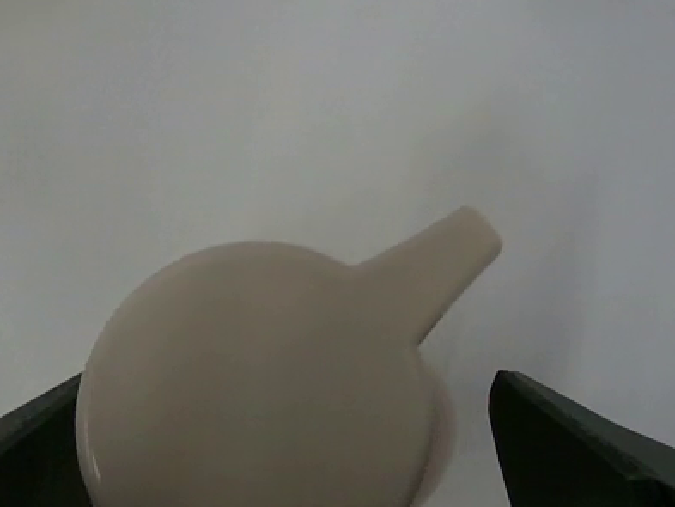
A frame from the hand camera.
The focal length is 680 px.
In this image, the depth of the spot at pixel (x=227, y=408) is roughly 8.5 cm.
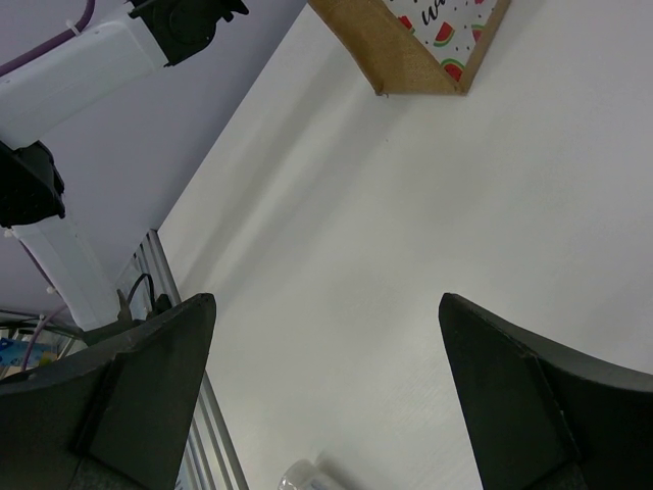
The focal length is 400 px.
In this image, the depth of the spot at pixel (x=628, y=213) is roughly 31.3 cm.
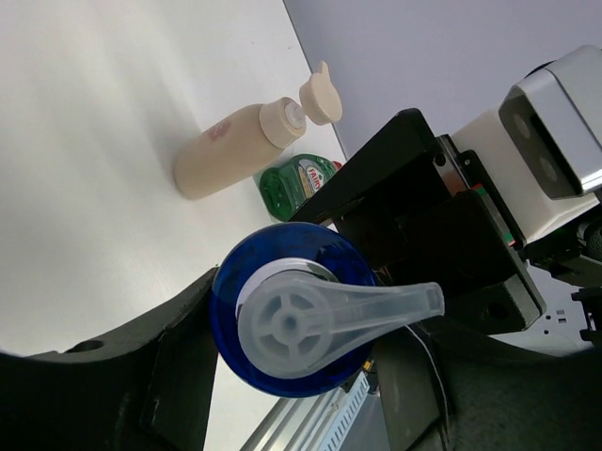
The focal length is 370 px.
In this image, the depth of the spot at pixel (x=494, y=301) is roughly 14.7 cm.
